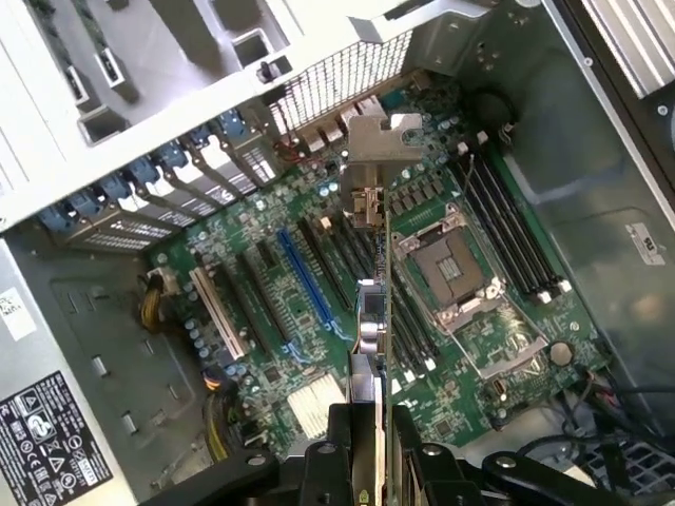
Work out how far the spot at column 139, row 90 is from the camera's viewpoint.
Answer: The depth is 39.3 cm.
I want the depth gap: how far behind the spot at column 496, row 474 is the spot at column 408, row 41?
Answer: The spot at column 408, row 41 is farther by 20.6 cm.
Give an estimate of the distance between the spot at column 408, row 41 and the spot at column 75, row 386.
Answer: ~30.3 cm
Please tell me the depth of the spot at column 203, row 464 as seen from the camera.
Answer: Around 29.8 cm.
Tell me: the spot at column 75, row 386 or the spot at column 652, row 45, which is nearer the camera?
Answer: I'd say the spot at column 75, row 386.
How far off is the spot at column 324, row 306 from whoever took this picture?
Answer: Its depth is about 35.8 cm.
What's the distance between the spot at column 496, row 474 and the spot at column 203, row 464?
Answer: About 26.9 cm.
